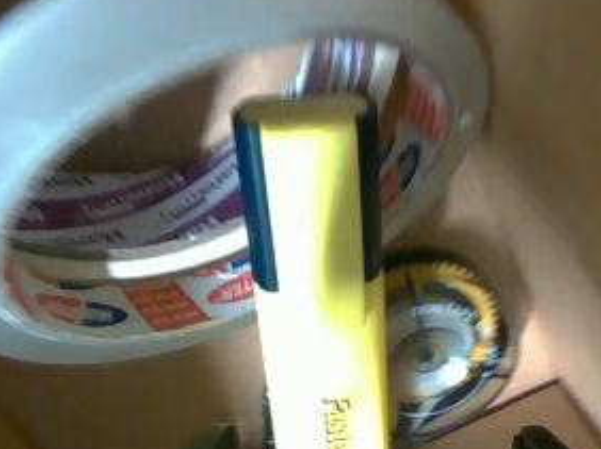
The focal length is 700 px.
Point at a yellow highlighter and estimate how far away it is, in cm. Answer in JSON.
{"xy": [305, 139], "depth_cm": 11.3}
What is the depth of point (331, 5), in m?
0.088
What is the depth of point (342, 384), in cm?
13.9
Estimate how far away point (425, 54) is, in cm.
10.5
